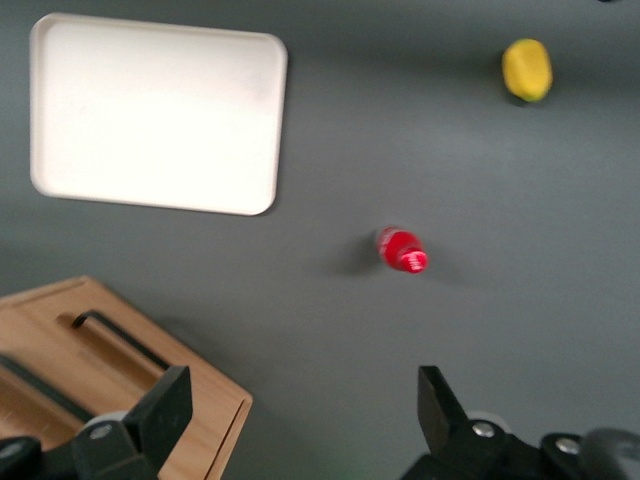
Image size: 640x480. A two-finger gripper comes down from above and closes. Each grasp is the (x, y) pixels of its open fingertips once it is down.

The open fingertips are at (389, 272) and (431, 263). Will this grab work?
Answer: Yes

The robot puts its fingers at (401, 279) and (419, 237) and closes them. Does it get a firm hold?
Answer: Yes

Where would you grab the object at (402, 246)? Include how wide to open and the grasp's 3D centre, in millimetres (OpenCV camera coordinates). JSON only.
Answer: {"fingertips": [[389, 273], [420, 236]], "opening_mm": 57, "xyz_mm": [96, 18, 461]}

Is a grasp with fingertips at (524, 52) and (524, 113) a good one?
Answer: No

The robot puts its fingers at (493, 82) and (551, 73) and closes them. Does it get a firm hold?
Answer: Yes

